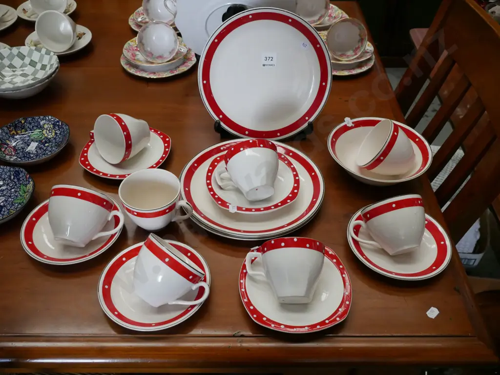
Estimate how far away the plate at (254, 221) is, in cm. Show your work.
Edges: (180, 190), (324, 190)
Real size ≈ 23.6 cm
Size in pixels = 324 − 180 = 144 px
Focal length ≈ 490 px
Depth = focal length × real size ÷ size in pixels = 490 × 23.6 ÷ 144 = 80.3 cm
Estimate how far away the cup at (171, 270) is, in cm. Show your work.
Edges: (133, 285), (209, 285)
Real size ≈ 9.9 cm
Size in pixels = 209 − 133 = 76 px
Depth = focal length × real size ÷ size in pixels = 490 × 9.9 ÷ 76 = 63.8 cm
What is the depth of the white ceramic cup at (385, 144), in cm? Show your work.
Edges: (356, 156), (415, 156)
Real size ≈ 9.6 cm
Size in pixels = 415 − 356 = 59 px
Depth = focal length × real size ÷ size in pixels = 490 × 9.6 ÷ 59 = 79.7 cm
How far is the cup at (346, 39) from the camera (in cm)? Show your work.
Edges: (346, 17), (346, 60)
Real size ≈ 9.5 cm
Size in pixels = 60 − 17 = 43 px
Depth = focal length × real size ÷ size in pixels = 490 × 9.5 ÷ 43 = 108.3 cm
